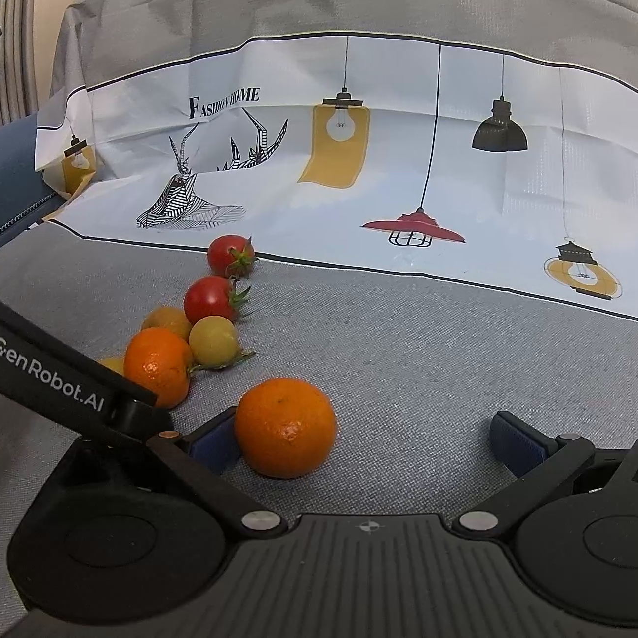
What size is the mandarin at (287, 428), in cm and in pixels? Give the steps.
True size ~ 3.8 cm
Edges: (234, 428), (336, 428)
Size in pixels = 336 - 234 = 102 px
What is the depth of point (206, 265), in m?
0.247
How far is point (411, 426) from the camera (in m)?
0.152
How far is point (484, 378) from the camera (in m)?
0.172
